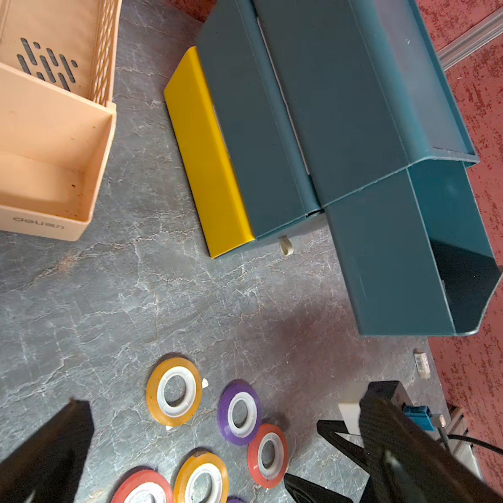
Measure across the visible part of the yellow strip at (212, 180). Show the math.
Physical size ≈ 19.5 cm
Edge pixels: (177, 67), (233, 248)
Size in the image = √((233 − 177)² + (248 − 67)²) = 189 px
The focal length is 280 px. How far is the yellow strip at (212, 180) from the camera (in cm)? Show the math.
Distance from the camera = focal length × physical size ÷ size in the image = 280 × 19.5 ÷ 189 = 28.9 cm
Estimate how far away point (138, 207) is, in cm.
29.5
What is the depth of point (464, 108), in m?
0.64
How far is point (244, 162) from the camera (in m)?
0.26
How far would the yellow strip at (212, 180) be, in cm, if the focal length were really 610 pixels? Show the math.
Distance from the camera = focal length × physical size ÷ size in the image = 610 × 19.5 ÷ 189 = 62.9 cm
